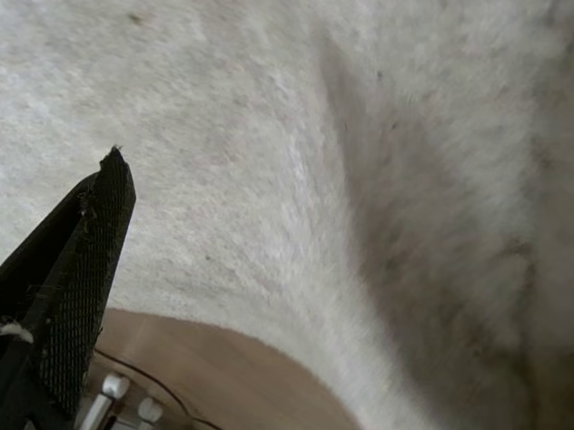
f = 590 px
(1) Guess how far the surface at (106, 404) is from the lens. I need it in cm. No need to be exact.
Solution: 117 centimetres
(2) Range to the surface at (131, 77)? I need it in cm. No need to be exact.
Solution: 27 centimetres
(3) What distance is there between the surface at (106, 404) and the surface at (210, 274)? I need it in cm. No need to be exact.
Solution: 85 centimetres
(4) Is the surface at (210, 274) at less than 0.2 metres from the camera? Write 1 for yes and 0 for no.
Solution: 0
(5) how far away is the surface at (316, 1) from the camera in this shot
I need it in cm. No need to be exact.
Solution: 19 centimetres
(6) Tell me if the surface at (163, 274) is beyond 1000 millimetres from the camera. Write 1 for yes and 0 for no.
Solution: 0
